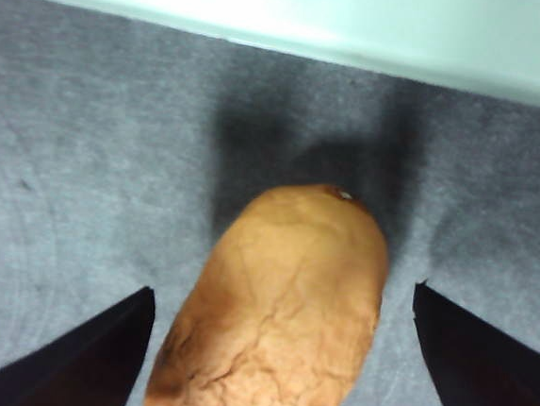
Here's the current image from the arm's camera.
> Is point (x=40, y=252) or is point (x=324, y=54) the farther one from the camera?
point (x=40, y=252)
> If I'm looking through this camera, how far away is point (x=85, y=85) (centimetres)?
~14.6 cm
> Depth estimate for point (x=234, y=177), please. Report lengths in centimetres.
~14.3 cm
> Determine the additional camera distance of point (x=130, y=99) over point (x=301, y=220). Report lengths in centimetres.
~4.4 cm
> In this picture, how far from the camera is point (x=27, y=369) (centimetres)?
~8.1 cm
